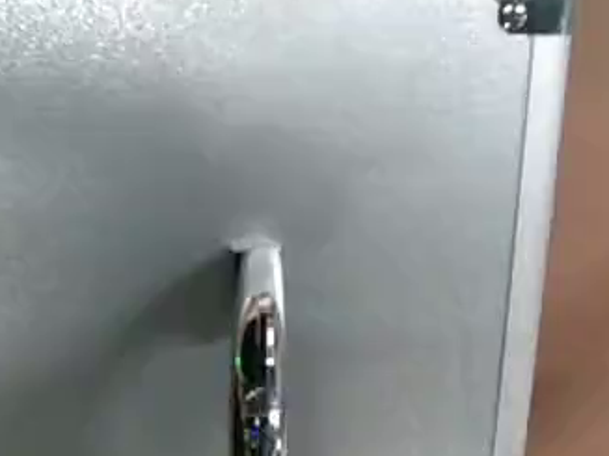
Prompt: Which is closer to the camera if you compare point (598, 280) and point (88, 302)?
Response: point (88, 302)

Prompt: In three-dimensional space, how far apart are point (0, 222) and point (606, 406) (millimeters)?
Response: 364

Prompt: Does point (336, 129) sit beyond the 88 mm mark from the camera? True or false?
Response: True.

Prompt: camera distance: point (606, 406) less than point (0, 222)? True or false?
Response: False.

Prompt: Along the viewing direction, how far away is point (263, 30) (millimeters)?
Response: 158

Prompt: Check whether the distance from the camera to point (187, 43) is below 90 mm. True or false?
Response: False.

